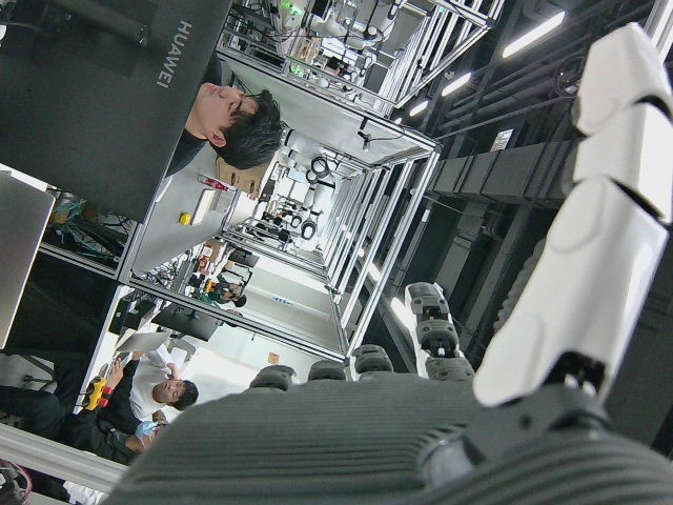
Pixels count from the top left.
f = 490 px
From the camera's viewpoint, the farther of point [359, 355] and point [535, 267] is point [359, 355].
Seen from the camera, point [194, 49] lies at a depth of 75.6 cm.
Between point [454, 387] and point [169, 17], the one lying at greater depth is point [169, 17].
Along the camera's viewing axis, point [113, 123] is 77.9 cm out.
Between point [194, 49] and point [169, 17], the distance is 6.0 cm.
